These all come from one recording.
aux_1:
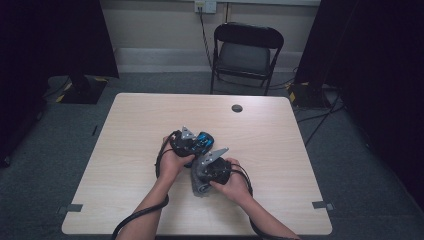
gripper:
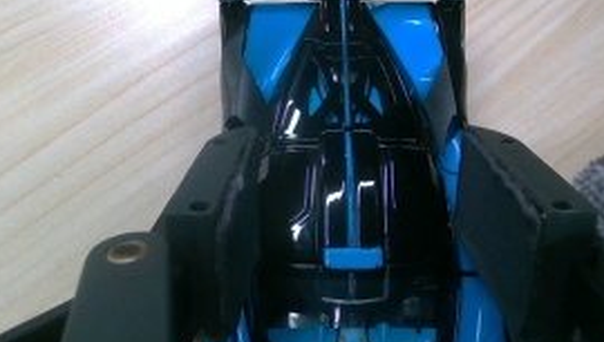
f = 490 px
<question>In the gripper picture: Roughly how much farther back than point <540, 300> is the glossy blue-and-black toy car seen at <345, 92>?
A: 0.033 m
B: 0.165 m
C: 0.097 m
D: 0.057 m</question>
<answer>A</answer>
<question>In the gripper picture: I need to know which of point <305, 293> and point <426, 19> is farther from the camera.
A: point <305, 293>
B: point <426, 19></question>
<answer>B</answer>
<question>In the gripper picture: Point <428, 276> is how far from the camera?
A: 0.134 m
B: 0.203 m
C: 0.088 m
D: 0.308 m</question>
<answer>C</answer>
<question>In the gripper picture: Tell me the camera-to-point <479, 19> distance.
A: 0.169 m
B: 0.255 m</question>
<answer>A</answer>
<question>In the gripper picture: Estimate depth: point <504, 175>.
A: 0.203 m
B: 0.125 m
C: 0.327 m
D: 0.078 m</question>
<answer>D</answer>
